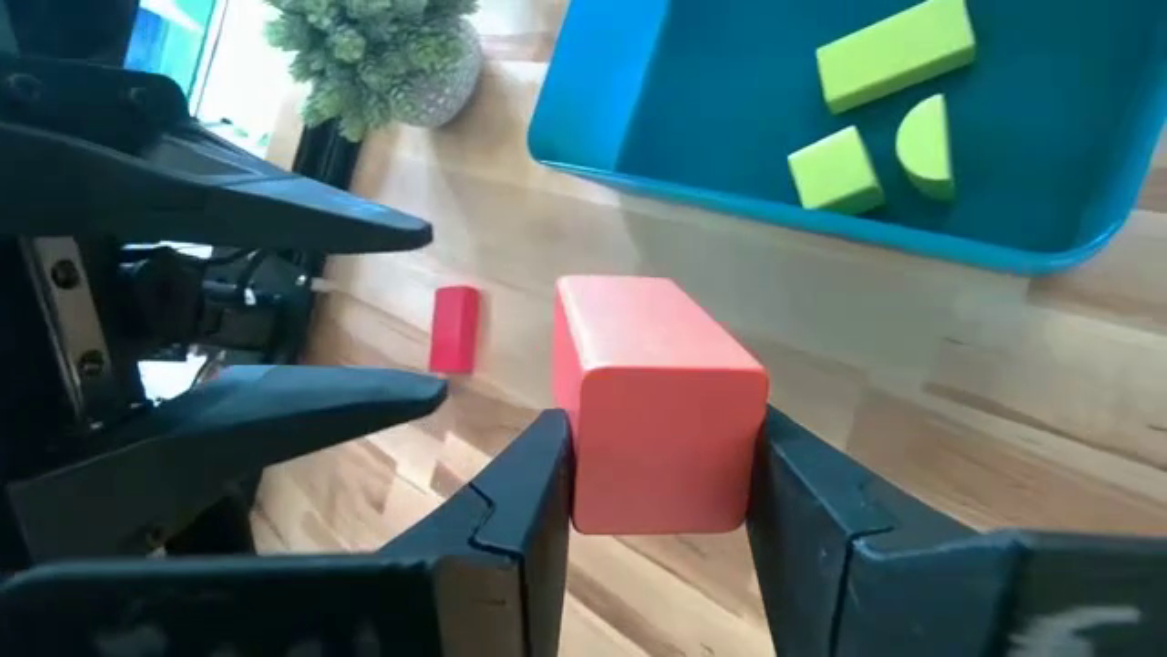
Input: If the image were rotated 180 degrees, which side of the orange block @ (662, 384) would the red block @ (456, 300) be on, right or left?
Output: right
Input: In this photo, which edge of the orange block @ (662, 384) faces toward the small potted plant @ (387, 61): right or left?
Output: left
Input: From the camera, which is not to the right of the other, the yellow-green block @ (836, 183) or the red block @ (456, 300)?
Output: the red block
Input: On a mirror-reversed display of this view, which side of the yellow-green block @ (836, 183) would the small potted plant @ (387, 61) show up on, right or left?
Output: right
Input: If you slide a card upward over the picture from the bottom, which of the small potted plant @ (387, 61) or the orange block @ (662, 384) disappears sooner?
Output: the orange block
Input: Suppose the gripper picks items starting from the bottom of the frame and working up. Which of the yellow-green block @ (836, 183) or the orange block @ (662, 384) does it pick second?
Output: the yellow-green block
